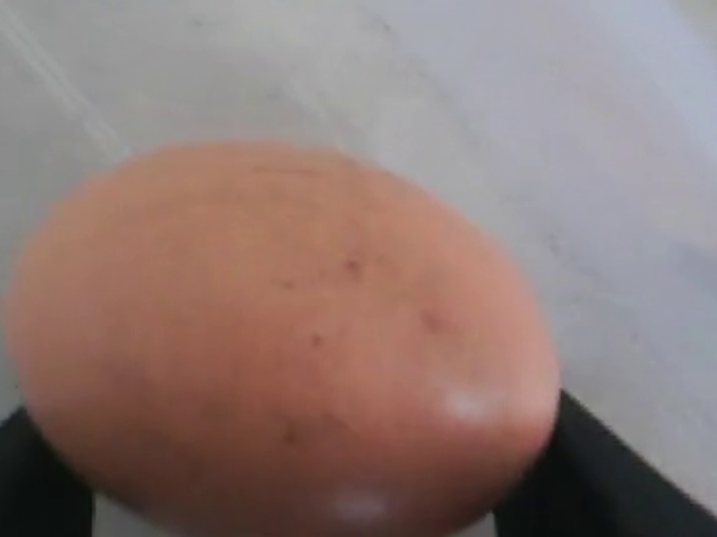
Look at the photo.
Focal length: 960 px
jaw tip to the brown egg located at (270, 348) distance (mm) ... 40
